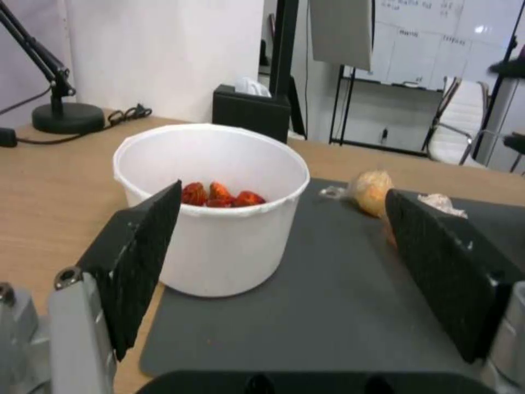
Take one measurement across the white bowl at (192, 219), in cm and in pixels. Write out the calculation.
Physical span ~ 21.8 cm
Opposite edges: (169, 285), (226, 126)
Apparent span = sqrt((226 - 169)**2 + (285 - 126)**2) = 169 px
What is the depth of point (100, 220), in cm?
36.9
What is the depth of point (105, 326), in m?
0.074
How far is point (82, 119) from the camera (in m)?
0.610
